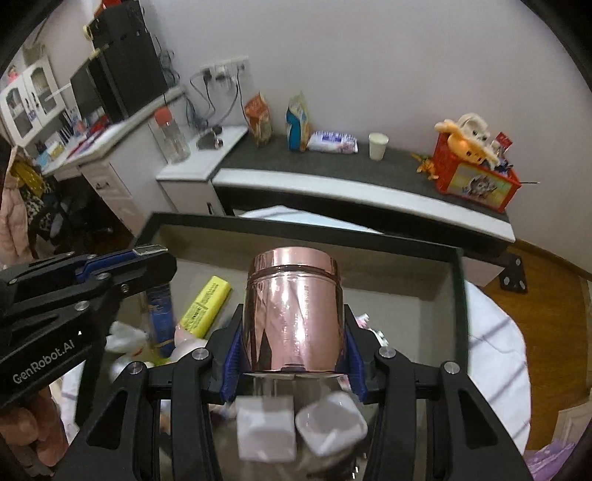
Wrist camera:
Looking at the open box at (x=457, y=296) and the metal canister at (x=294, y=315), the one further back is the open box.
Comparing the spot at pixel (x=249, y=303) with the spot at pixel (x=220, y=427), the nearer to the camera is the spot at pixel (x=249, y=303).
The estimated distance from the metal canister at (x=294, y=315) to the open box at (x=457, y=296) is 0.130 m.
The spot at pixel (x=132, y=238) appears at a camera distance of 1.281 m.
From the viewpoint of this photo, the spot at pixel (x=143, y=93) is 0.636 m away.
